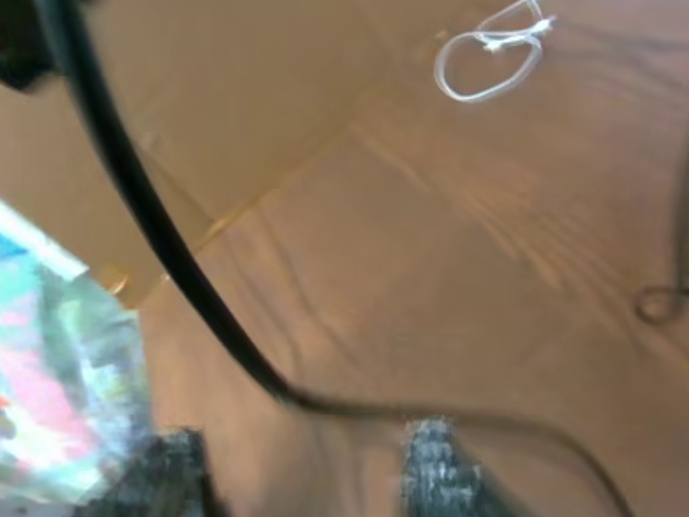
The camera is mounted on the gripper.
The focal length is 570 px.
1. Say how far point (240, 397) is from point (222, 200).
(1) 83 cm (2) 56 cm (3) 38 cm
(3)
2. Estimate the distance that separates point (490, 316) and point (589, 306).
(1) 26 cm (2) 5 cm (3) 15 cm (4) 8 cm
(4)
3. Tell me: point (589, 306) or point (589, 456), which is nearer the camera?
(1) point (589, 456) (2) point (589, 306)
(1)
